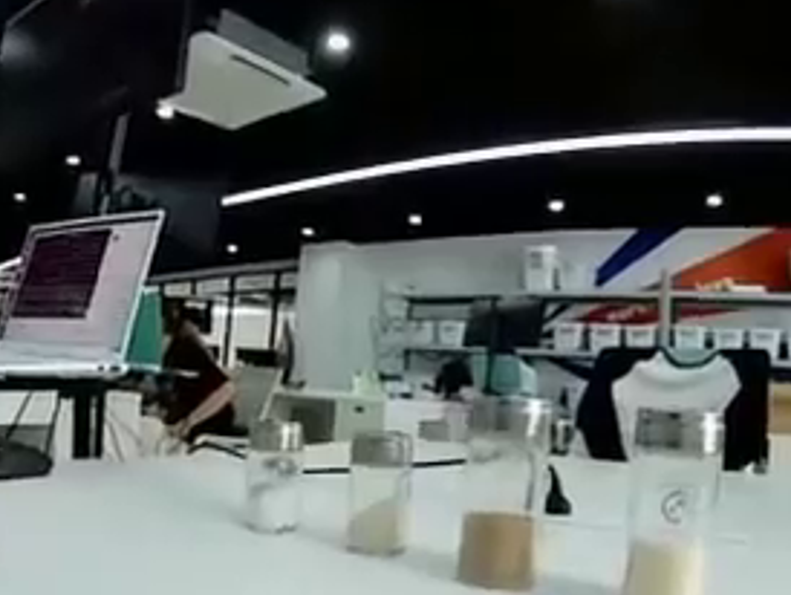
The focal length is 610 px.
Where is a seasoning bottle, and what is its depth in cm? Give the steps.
Position in the image: (509, 428)
Endpoints: (462, 488), (539, 495)
Apparent size = sqrt((539 - 462)^2 + (495 - 488)^2) = 77 px
Real size ≈ 4.9 cm
Depth = focal length * real size / apparent size = 610 * 4.9 / 77 = 38.8 cm
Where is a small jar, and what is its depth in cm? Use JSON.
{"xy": [674, 443], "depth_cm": 31.7}
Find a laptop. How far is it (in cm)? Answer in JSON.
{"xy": [85, 270], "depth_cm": 86.1}
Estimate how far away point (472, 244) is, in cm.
581.3
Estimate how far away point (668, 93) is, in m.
3.48
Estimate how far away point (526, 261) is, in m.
5.61
